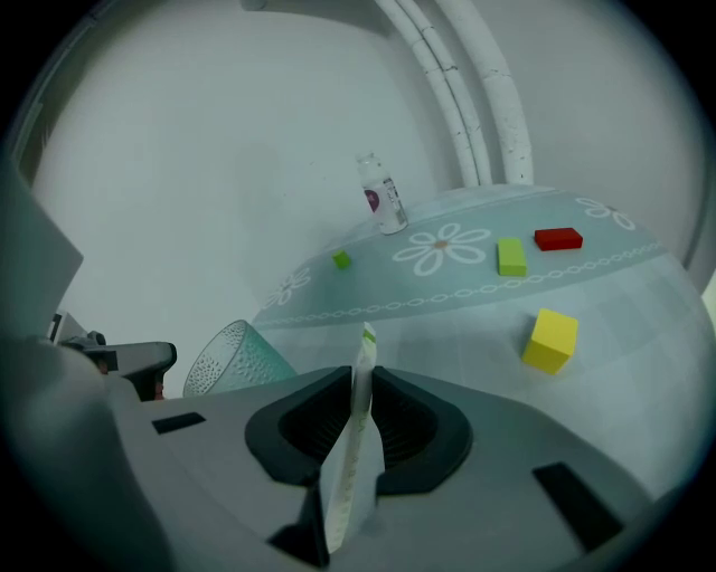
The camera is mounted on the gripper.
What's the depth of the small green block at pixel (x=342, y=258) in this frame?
I'd say 35.1 centimetres.

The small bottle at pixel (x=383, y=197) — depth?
The camera is 33.2 centimetres from the small bottle at pixel (x=383, y=197).

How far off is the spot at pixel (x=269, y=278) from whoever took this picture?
The camera is 70.2 centimetres from the spot at pixel (x=269, y=278).

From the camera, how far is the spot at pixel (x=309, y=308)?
The depth is 29.0 centimetres.

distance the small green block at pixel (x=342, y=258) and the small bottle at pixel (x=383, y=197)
Best guess: 15.6 centimetres.

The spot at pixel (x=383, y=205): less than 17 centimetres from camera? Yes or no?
No.

